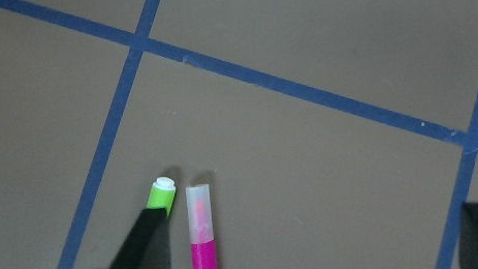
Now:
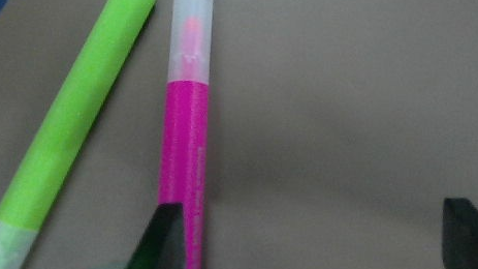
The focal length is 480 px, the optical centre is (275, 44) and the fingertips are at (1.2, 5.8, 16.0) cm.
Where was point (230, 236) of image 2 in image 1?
out of view
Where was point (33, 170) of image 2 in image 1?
out of view
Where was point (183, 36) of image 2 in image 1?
[195, 216]
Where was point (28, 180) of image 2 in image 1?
out of view
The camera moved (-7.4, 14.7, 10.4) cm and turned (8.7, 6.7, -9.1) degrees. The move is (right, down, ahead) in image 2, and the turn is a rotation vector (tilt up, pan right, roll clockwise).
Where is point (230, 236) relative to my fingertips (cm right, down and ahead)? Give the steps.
Match in image 1: out of view, so can't triangulate
Depth ≈ 17.5 cm
Right of the camera = (x − centre x) × depth / focal length = (230 − 275) × 17.5 / 480 = -1.6 cm
Down from the camera = (y − centre y) × depth / focal length = (236 − 44) × 17.5 / 480 = 7.0 cm
Offset = (right, down, depth) − fingertips = (-1.6, 7.0, 17.5) − (1.2, 5.8, 16.0) = (-2.8, 1.2, 1.5) cm
If I closed now, would that point be between the fingertips? maybe
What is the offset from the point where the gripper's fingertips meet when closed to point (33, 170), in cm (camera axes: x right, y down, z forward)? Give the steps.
Match in image 1: out of view, so can't triangulate
Depth ≈ 16.4 cm
Right of the camera = (x − centre x) × depth / focal length = (33 − 275) × 16.4 / 480 = -8.3 cm
Down from the camera = (y − centre y) × depth / focal length = (170 − 44) × 16.4 / 480 = 4.3 cm
Offset = (right, down, depth) − fingertips = (-8.3, 4.3, 16.4) − (1.2, 5.8, 16.0) = (-9.5, -1.5, 0.4) cm
If I closed now, would that point be between the fingertips? no
